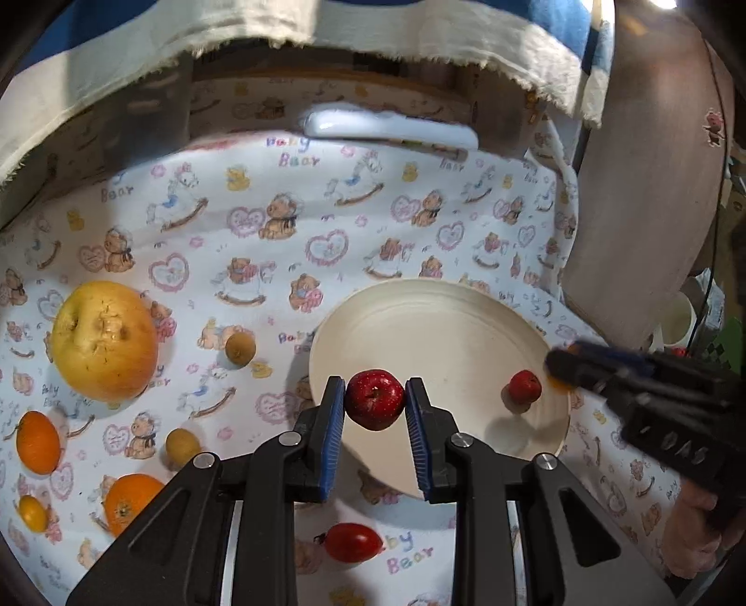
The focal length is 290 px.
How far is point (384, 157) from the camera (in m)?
0.19
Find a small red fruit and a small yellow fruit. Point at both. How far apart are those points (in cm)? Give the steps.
Small red fruit: pixel (374, 396), depth ≈ 10.7 cm
Small yellow fruit: pixel (182, 444), depth ≈ 12.7 cm
Gap in the image plane ≈ 12.0 cm
Depth gap = 12.7 − 10.7 = 2.0 cm
Straight-line distance = √(gap in the image plane² + depth gap²) = √(12.0² + 2.0²) = 12.2 cm
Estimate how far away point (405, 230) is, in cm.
25.0
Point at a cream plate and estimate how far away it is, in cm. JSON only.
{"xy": [444, 333], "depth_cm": 23.7}
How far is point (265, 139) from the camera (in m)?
0.16
